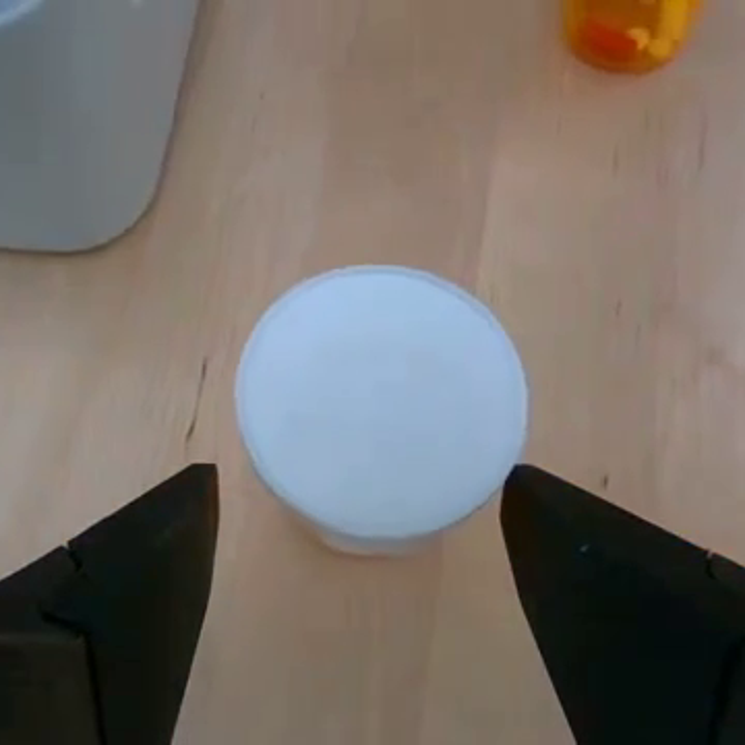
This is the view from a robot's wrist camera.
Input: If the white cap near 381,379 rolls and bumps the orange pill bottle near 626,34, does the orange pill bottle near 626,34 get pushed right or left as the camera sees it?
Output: right
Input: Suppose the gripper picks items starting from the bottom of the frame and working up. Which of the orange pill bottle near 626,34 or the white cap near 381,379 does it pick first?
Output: the white cap
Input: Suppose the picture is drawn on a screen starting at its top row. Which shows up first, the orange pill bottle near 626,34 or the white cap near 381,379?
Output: the orange pill bottle
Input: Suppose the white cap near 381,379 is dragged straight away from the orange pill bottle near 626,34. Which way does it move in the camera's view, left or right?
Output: left
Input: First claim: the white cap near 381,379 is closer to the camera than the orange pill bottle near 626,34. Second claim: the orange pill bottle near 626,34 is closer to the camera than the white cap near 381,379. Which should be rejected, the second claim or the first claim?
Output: the second claim
